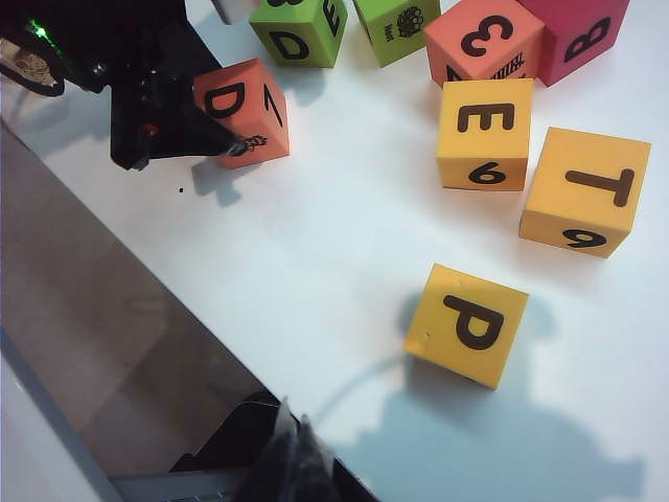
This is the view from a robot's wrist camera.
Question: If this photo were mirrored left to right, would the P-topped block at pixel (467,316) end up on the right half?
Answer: No

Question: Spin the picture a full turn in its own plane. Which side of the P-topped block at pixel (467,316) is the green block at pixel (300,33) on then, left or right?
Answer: Left

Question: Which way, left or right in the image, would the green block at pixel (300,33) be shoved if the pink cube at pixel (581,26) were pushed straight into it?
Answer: Left

